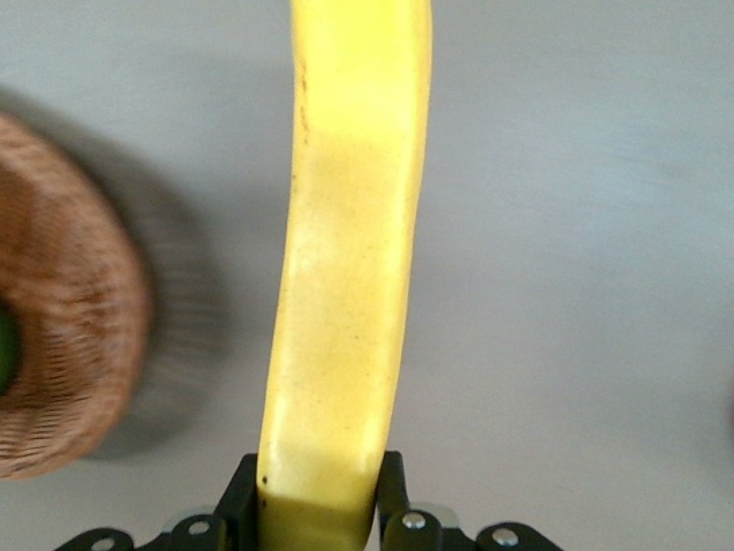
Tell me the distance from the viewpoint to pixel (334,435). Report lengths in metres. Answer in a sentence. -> Pixel (334,435) is at a depth of 0.126 meters.
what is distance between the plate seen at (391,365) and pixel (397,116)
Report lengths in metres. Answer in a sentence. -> There isn't a plate in this view.
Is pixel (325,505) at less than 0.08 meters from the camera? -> No
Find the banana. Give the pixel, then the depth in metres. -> (352,235), 0.129 meters
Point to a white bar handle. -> No white bar handle in view, so I can't say.
